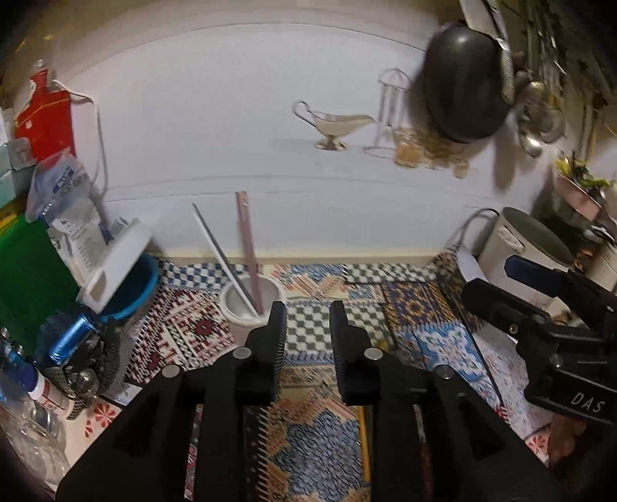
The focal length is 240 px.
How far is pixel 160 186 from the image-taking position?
0.36 meters

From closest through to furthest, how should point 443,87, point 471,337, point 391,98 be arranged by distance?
point 443,87
point 391,98
point 471,337

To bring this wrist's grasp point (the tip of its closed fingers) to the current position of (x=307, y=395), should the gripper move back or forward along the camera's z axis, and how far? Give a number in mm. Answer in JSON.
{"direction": "forward", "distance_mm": 156}

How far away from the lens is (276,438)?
0.754 ft

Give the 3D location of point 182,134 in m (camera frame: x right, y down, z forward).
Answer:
(-0.205, -0.187, 0.316)

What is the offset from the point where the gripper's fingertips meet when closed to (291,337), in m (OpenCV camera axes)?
(-0.027, 0.109, 0.237)

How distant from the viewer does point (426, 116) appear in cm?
33.4

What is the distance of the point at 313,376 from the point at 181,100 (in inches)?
18.54

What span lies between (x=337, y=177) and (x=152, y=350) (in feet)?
1.42

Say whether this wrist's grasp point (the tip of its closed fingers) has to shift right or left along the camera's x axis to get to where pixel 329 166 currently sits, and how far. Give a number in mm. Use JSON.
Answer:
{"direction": "right", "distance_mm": 36}

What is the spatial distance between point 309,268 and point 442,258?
0.30 m

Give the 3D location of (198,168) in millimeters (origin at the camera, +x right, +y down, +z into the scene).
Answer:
(-188, -137, 356)

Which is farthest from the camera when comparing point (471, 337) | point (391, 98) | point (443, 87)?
point (471, 337)

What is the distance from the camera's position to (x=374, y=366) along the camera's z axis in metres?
0.08

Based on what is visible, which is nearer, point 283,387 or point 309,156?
point 283,387

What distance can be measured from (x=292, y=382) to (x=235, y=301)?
145 mm

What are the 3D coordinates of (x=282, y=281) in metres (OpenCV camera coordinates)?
(-0.052, 0.064, 0.466)

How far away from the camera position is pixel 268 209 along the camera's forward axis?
42.1cm

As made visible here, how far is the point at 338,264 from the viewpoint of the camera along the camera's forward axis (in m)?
0.49

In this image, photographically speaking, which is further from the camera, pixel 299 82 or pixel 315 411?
pixel 299 82

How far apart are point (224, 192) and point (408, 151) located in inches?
13.25

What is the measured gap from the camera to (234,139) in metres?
0.34

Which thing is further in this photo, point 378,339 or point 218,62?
point 378,339

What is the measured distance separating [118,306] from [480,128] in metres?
0.70

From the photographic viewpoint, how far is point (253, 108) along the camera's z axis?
310mm

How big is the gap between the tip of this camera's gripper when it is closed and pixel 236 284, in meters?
0.22

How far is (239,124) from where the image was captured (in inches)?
12.70
